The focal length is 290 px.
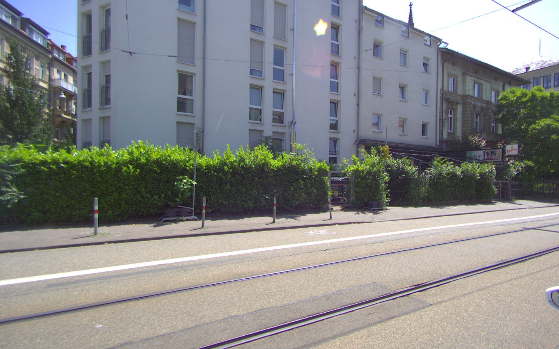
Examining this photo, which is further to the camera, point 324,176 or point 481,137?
point 481,137

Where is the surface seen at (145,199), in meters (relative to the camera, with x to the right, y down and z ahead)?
(-4.46, 0.73, 9.36)

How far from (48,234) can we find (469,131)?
33.8m

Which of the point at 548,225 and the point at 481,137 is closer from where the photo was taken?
the point at 548,225

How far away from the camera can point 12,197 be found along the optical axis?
24.9 feet

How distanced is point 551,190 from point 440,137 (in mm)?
11433

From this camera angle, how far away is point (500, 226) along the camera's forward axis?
29.8 ft

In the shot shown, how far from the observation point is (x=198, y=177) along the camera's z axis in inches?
404

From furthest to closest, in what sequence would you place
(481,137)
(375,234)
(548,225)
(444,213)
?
(481,137) → (444,213) → (548,225) → (375,234)

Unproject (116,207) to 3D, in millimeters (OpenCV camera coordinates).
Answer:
(-5152, 921, 8963)

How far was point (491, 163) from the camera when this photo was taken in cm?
2017

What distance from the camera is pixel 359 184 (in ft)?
46.9

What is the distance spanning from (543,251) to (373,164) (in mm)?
9366

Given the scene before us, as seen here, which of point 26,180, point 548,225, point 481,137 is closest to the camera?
point 26,180

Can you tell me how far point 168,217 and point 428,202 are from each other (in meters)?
14.9

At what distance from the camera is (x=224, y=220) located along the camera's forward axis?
30.5 feet

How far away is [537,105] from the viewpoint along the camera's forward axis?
90.3 feet

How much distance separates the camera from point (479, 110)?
31.0 metres

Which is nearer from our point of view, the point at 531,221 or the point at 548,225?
the point at 548,225

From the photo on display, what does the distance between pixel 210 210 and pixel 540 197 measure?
90.1 ft

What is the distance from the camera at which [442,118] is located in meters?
28.2

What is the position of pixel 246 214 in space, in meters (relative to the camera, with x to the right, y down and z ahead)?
(-1.34, 1.38, 10.91)

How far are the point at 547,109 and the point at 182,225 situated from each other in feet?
106
